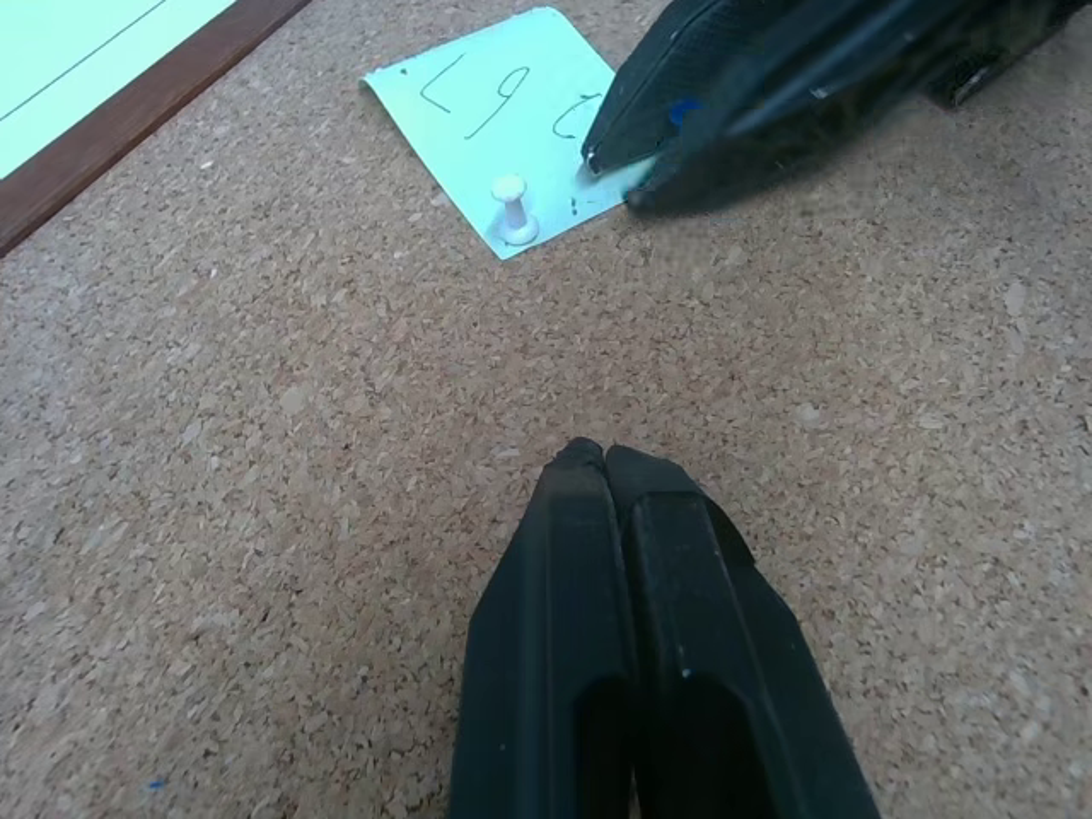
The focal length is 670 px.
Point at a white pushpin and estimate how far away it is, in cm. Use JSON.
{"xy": [521, 226], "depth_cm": 13.2}
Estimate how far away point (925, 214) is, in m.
0.131
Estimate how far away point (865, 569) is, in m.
0.096
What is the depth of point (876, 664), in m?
0.089
